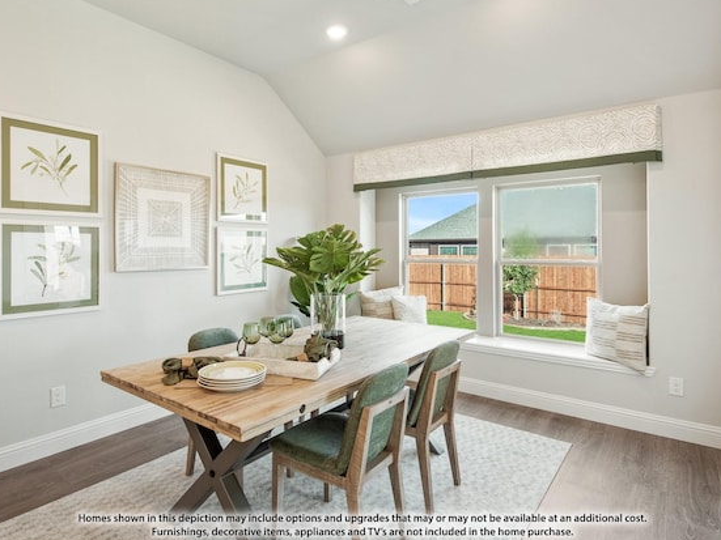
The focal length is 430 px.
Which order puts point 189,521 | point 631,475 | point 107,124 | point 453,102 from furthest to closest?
point 453,102, point 107,124, point 631,475, point 189,521

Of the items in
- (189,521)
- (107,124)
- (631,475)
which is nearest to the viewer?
(189,521)

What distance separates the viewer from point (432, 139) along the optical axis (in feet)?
13.5

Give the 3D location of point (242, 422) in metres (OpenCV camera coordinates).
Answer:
(-0.38, 0.49, 1.39)

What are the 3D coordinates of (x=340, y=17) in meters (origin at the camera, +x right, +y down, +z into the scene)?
(-0.14, -1.82, 3.12)

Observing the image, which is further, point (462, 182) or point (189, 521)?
point (462, 182)

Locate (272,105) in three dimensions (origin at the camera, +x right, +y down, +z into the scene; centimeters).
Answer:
(-86, -162, 427)

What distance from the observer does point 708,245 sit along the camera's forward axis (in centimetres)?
282

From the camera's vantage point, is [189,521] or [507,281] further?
[507,281]

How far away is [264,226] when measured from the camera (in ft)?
13.7

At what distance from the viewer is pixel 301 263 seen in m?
2.32

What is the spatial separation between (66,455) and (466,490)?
2495mm

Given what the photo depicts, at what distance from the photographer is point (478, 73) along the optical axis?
336 centimetres

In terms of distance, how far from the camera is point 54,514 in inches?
84.1

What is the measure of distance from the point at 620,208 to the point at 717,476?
1923mm

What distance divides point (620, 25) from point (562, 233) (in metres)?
1.62

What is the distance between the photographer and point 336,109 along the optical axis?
423cm

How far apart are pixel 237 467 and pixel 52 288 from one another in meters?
1.85

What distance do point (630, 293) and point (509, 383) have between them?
120 centimetres

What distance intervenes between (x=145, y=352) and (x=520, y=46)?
354cm

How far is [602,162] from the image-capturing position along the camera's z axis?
322cm

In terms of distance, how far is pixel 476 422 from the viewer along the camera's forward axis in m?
3.26

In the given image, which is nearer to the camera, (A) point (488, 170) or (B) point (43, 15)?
(B) point (43, 15)
